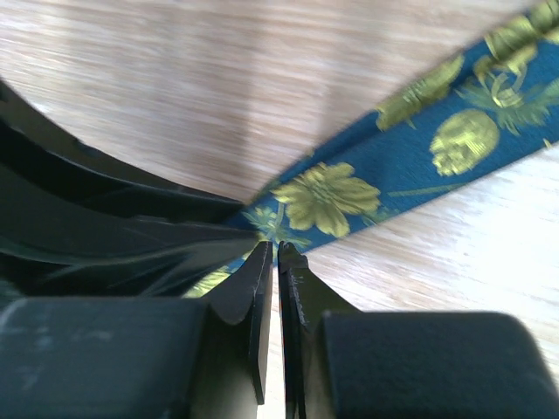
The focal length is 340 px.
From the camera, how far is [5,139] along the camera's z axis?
94 millimetres

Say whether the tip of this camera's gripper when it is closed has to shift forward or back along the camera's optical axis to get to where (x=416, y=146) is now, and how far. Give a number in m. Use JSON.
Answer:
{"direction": "back", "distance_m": 0.022}

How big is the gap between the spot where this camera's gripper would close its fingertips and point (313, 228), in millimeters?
21

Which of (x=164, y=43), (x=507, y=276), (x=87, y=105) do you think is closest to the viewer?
(x=507, y=276)

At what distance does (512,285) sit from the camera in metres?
0.147

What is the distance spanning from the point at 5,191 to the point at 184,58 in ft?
0.384

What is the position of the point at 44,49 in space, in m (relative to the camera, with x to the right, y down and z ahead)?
(-0.139, -0.094, 0.199)

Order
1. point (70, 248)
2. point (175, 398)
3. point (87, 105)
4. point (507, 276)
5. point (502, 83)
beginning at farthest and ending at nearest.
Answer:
point (87, 105)
point (507, 276)
point (502, 83)
point (70, 248)
point (175, 398)

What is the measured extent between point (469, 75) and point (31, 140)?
149 millimetres

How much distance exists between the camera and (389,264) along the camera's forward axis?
0.163 metres

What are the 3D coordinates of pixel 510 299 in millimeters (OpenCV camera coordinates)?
(101, 40, 148)

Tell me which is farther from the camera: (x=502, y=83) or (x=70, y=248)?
(x=502, y=83)

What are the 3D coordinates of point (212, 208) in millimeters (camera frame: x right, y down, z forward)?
(-32, 0, 161)

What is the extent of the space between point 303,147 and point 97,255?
0.100 meters

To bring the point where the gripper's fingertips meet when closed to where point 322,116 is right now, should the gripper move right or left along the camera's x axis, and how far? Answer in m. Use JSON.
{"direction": "right", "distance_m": 0.022}

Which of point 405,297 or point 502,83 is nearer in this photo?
point 502,83

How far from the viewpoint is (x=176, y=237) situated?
5.06 inches

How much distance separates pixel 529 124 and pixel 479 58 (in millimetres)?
30

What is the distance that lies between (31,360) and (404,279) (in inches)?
6.16

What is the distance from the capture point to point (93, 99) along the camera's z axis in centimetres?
19.7

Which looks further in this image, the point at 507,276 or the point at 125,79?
the point at 125,79

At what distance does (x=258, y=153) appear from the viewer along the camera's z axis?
6.72 inches

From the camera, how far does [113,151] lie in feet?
0.661

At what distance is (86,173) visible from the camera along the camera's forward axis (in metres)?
0.114

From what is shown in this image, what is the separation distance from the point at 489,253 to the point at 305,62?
116mm

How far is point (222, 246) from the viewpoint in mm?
152

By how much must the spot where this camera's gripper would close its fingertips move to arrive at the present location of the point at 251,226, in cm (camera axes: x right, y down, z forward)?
(-1.1, -0.9, 1.9)
